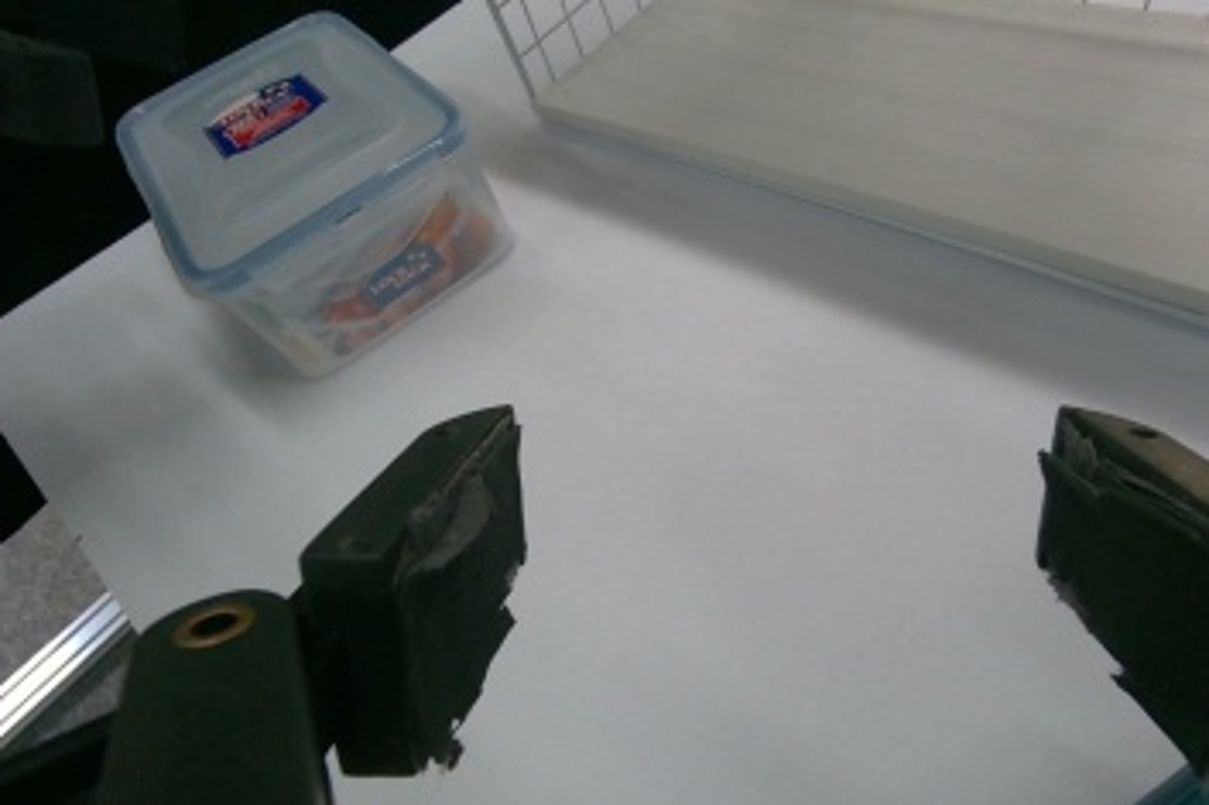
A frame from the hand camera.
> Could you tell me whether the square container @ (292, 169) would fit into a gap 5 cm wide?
No
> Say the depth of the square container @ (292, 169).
It's 11.8 in away.
